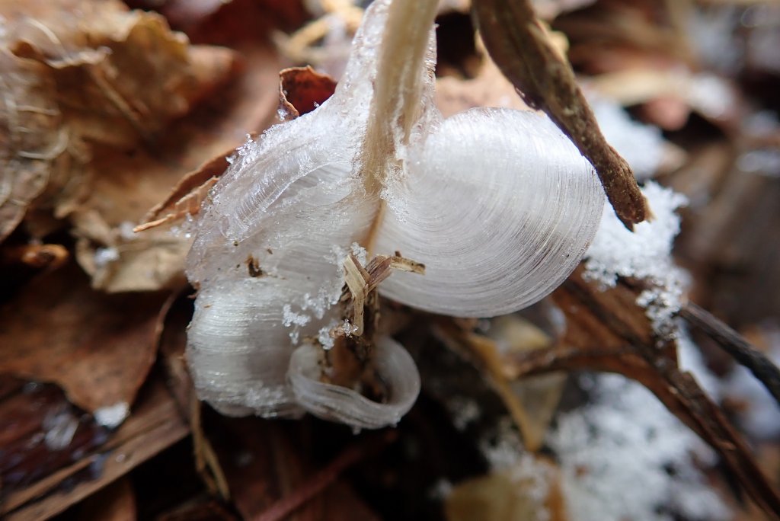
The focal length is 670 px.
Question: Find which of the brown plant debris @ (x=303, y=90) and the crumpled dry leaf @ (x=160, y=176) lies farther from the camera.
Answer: The crumpled dry leaf

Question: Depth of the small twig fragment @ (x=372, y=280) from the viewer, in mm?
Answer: Approx. 69 mm

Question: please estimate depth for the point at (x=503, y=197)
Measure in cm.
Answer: Approx. 6.8 cm

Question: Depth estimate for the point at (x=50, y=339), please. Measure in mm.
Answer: Approx. 88 mm

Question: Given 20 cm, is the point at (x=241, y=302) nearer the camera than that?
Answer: Yes

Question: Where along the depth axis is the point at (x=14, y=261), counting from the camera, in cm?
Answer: Approx. 8.5 cm

